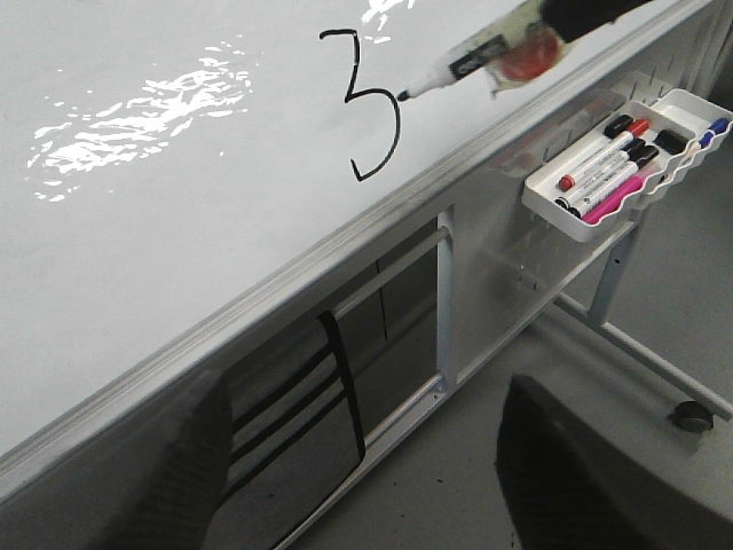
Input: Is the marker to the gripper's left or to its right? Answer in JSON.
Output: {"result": "right"}
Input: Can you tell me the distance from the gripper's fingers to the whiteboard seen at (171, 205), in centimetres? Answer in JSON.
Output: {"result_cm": 22.0}
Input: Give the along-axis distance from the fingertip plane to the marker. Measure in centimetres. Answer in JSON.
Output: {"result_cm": 16.8}
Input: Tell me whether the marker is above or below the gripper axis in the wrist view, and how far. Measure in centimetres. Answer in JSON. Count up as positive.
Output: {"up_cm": 6.1}
